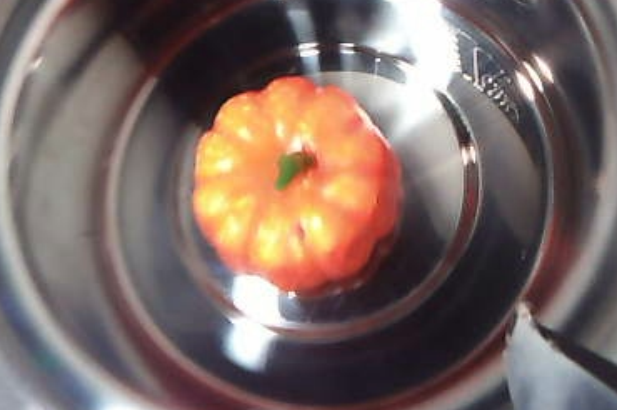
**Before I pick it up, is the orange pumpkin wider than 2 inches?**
Yes.

